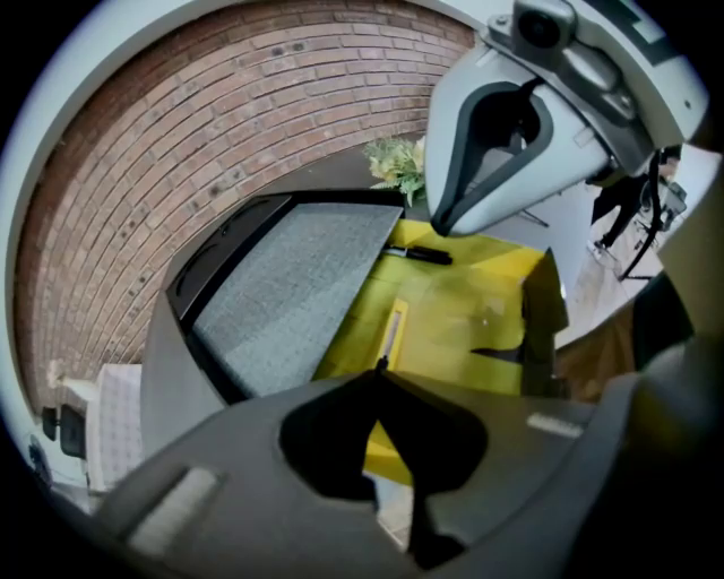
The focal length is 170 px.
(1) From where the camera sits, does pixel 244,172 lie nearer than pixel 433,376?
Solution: no
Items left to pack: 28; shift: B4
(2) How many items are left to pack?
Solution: 28 items
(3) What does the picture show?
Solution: A wide-angle view from a gripper over a yellow box and a grey-lined black tray, with another gripper, flowers and a brick wall beyond.
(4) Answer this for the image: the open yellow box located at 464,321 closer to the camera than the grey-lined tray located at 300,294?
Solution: no
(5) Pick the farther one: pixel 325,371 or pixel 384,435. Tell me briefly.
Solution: pixel 325,371
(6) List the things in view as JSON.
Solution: ["brick wall", "flowers", "grey-lined black tray", "yellow box", "black pen", "robot grippers", "person's legs"]
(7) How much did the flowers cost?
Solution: The photo can't show what the flowers cost.
